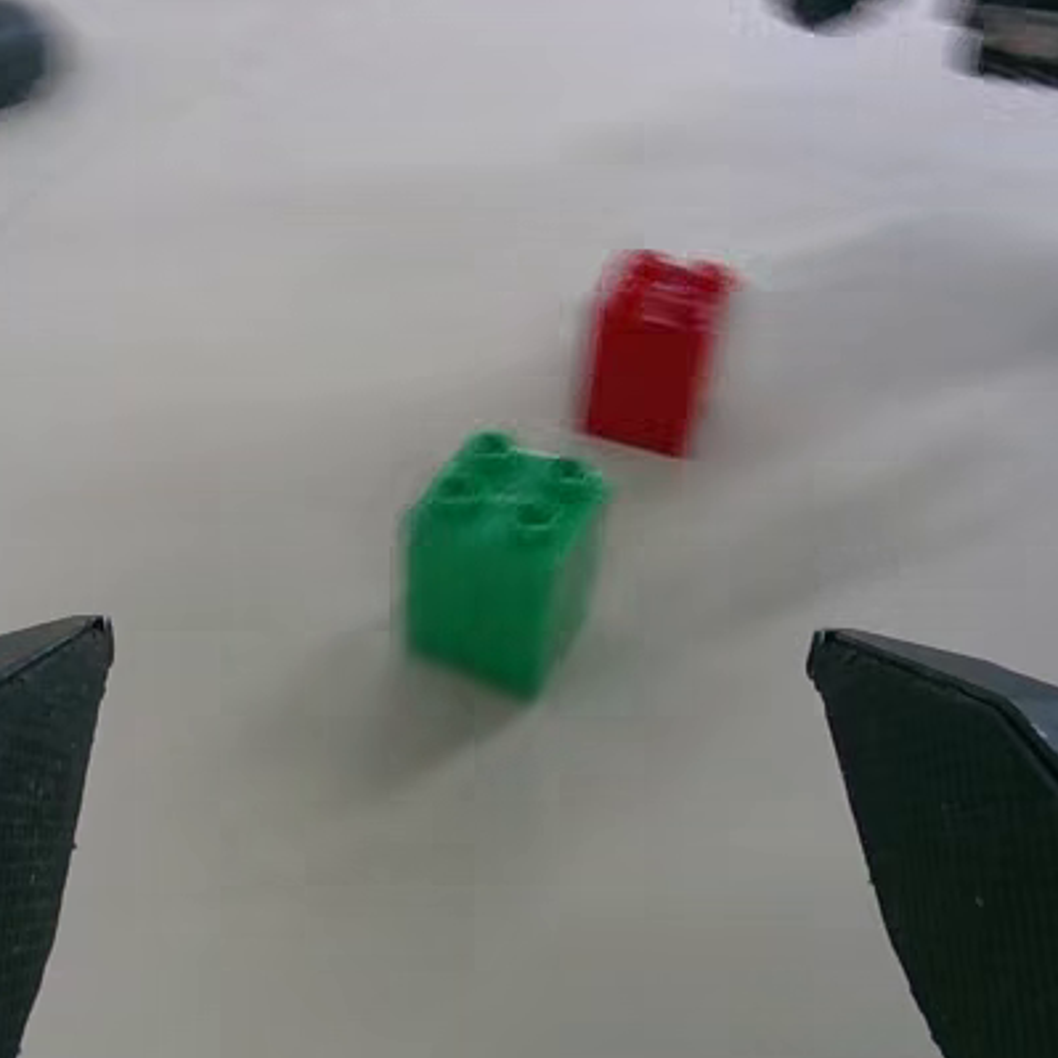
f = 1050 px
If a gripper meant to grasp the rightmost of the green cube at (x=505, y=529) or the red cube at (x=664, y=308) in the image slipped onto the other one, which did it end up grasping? The green cube
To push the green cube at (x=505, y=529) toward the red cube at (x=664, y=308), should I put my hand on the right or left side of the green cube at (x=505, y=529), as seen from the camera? Left
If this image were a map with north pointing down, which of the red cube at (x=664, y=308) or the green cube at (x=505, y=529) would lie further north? The green cube
